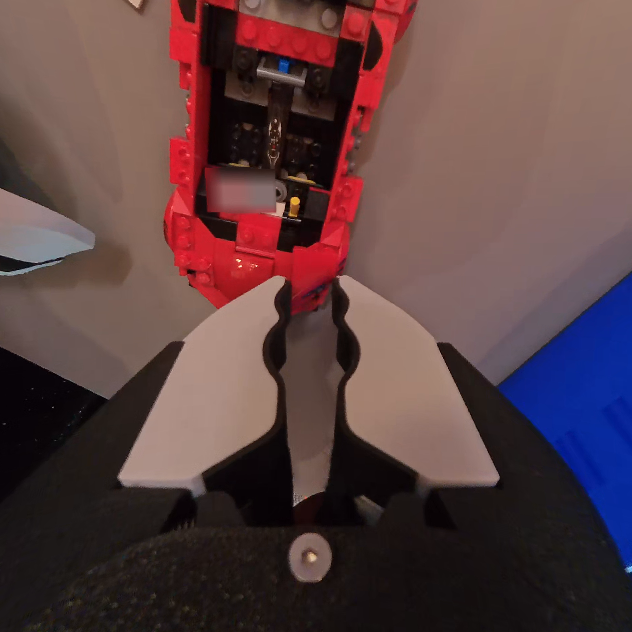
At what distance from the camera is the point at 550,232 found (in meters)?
0.16

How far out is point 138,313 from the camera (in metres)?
0.19

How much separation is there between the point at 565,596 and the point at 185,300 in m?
0.18

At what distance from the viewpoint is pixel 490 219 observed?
6.25 inches

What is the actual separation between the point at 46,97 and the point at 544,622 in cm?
20.1

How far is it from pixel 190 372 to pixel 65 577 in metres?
0.04

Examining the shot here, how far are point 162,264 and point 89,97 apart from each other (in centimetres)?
7.1

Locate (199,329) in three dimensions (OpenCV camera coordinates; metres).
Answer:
(-0.032, 0.003, 0.099)

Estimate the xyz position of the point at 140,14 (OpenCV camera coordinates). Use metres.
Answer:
(-0.061, -0.104, 0.123)

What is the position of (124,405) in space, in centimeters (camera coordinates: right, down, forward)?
(-4.0, 1.9, 7.7)

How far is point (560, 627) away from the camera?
45mm

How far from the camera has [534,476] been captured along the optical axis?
0.214 feet

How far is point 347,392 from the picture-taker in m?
0.08

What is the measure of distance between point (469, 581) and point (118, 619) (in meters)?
0.04

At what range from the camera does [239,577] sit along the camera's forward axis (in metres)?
0.05

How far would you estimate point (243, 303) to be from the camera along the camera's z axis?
11.0 centimetres

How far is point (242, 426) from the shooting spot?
0.241 feet
